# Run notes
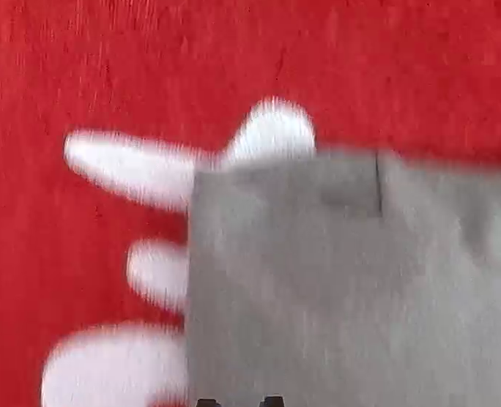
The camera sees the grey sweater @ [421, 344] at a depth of 15.3 cm.
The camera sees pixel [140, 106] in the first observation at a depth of 20.8 cm.
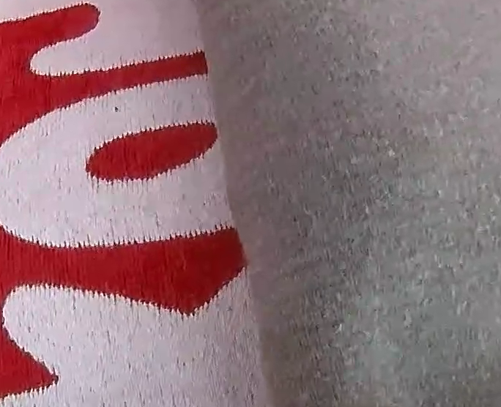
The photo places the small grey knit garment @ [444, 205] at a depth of 13.2 cm.
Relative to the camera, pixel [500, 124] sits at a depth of 14.6 cm.
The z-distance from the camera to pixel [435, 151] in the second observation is 13.8 cm.
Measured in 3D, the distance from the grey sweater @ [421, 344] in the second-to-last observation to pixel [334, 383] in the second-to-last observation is 3.9 cm.
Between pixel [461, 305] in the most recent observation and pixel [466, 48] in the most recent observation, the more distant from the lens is pixel [466, 48] in the most recent observation.
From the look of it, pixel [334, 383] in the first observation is 14.0 cm from the camera.
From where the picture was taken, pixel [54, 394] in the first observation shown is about 15.0 cm away.
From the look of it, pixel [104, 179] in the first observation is 19.7 cm from the camera.
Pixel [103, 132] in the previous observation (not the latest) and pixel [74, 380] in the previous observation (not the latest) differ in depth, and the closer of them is pixel [74, 380] in the previous observation (not the latest).
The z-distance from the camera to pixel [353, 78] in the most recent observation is 14.5 cm.
